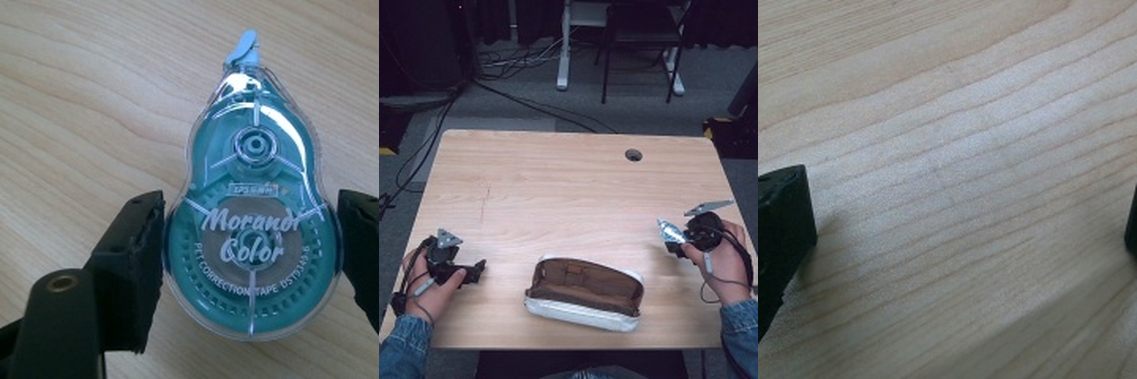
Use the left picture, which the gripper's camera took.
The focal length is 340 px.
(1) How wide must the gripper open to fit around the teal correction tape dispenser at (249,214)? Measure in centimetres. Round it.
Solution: 4 centimetres.
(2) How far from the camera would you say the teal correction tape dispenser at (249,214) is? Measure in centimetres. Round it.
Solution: 8 centimetres.
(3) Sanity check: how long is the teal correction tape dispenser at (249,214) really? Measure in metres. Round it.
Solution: 0.06 metres.
